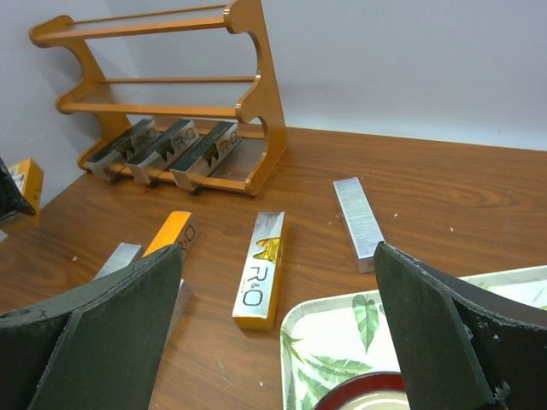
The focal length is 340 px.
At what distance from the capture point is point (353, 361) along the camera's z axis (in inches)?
15.67

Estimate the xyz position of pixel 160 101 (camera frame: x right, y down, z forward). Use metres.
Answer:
(-0.243, -0.221, 0.678)

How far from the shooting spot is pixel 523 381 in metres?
0.061

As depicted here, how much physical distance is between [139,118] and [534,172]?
900 mm

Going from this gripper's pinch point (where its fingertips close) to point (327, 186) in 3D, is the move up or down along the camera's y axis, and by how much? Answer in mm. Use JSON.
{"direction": "up", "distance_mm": 62}

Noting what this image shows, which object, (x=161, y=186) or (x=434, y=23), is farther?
(x=161, y=186)

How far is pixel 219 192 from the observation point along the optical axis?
68.0 cm

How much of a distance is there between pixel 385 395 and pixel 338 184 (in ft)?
1.074

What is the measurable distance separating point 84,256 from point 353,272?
49.1cm

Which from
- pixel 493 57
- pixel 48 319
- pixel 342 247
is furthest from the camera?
pixel 493 57

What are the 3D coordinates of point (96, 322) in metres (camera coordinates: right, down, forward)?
(-0.045, 0.028, 0.082)

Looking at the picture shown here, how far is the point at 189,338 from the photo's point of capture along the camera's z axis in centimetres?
46.5

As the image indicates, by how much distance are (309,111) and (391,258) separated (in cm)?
70.9

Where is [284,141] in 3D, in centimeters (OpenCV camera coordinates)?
(0.8, -15.0, 73.1)

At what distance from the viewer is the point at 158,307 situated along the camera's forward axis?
0.122 meters

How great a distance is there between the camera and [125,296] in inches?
3.80

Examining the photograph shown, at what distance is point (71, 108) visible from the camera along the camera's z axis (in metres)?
0.736

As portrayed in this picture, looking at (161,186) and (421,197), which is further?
(161,186)

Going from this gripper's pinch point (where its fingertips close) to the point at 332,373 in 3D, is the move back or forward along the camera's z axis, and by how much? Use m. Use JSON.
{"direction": "forward", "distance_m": 0.244}

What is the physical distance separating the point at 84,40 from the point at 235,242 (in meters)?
0.618

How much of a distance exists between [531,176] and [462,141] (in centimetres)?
14.5

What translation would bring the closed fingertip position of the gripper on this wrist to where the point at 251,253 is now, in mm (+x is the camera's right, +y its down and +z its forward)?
(-41, 46, 350)

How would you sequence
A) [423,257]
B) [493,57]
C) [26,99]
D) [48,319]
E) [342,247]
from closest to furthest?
[48,319] → [423,257] → [342,247] → [493,57] → [26,99]

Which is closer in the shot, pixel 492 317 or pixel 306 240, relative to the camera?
pixel 492 317

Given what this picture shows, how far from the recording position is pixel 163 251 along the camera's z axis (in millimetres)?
132

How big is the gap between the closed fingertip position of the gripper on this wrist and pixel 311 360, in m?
0.311

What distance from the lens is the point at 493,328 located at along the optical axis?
6.6cm
